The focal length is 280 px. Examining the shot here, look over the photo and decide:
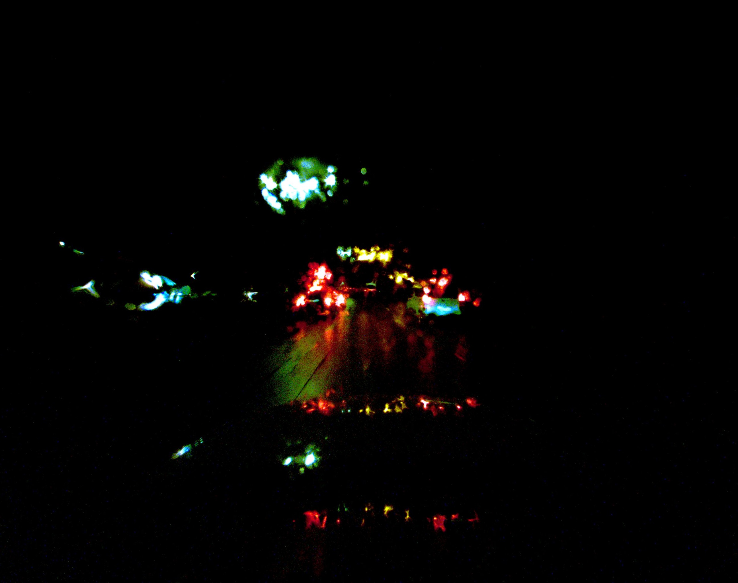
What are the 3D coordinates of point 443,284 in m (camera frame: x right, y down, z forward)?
(2.80, -0.20, 11.11)

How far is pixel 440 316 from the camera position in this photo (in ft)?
35.9

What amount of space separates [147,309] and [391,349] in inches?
832

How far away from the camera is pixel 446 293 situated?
1108 cm

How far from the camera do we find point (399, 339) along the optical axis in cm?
826

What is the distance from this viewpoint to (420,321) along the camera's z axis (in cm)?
1107

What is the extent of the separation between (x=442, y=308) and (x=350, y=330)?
3.76m

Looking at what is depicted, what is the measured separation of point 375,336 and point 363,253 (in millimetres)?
31035

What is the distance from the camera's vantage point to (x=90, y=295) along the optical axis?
166 feet

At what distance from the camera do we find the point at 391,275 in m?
71.6

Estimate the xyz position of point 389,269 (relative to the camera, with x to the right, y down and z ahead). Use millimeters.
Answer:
(3831, -5127, 70266)

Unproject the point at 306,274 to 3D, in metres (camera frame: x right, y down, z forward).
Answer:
(-7.20, -1.64, 29.54)

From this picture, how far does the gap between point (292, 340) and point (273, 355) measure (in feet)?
5.57

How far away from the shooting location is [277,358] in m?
6.36

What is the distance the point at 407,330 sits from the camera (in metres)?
10.6

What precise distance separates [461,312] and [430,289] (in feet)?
5.07

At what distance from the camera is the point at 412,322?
1106 cm
